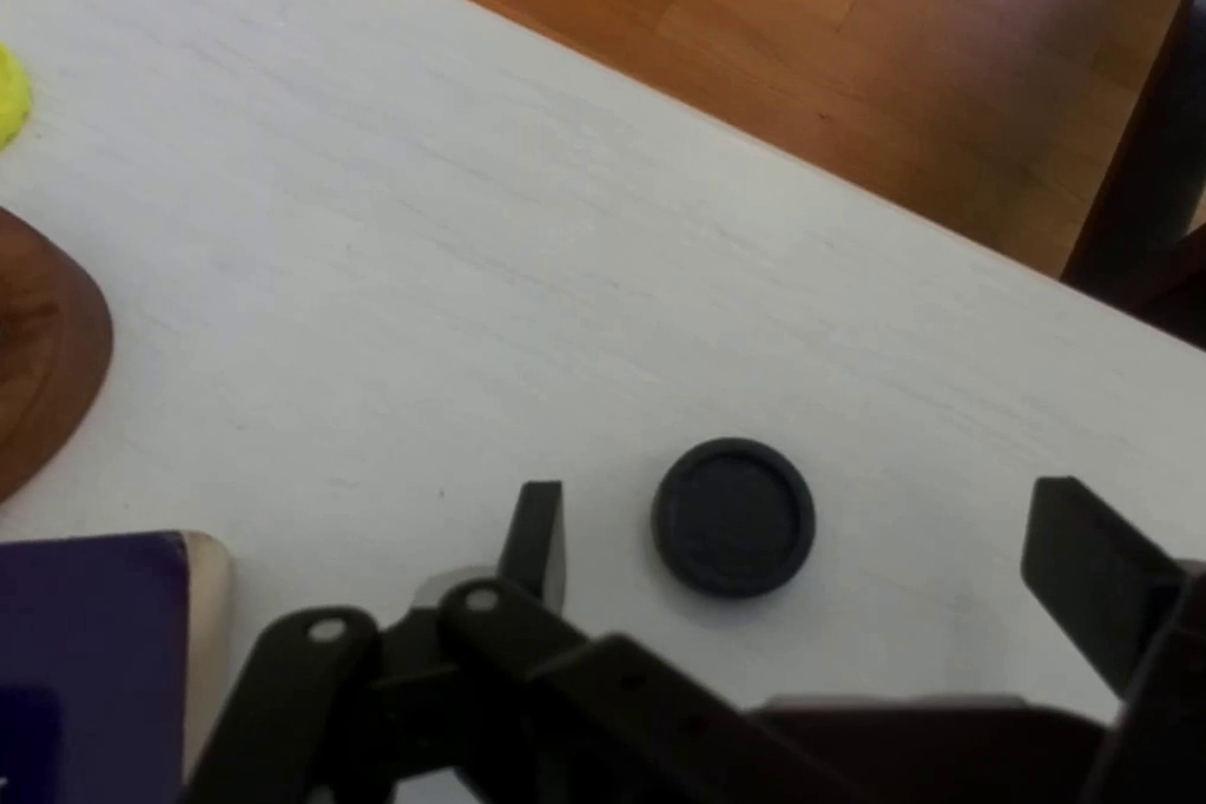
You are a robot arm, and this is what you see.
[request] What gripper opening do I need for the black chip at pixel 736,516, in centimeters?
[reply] The black chip at pixel 736,516: about 3.2 centimeters.
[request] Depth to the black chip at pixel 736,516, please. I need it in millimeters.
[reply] Somewhere near 167 millimeters.
